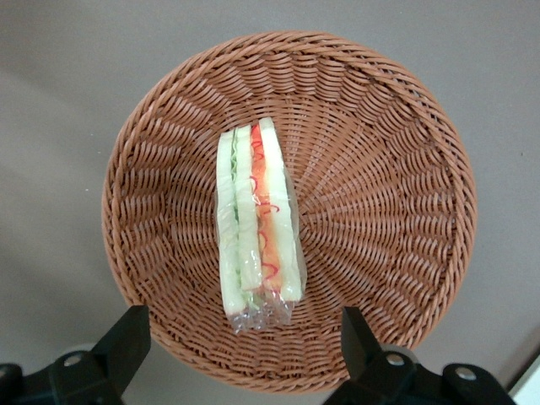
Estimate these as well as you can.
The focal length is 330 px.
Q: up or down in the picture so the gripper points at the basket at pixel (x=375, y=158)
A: Up.
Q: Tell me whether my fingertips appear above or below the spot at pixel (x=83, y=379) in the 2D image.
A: Above.
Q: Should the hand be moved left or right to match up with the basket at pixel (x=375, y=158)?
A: Right.
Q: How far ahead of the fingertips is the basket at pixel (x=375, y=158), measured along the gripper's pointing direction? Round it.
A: 0.13m.
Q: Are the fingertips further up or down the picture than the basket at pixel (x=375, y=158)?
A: Down.
